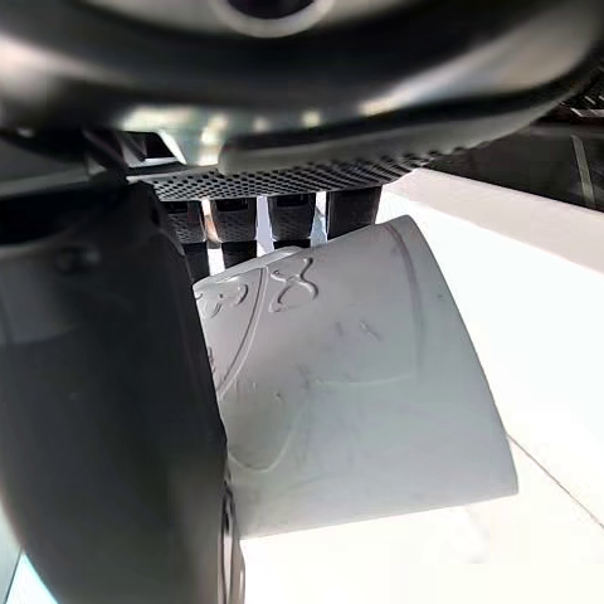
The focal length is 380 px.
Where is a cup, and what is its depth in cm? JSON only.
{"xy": [361, 379], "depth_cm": 8.6}
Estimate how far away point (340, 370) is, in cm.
8.9
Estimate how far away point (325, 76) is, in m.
0.04
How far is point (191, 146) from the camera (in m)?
0.06
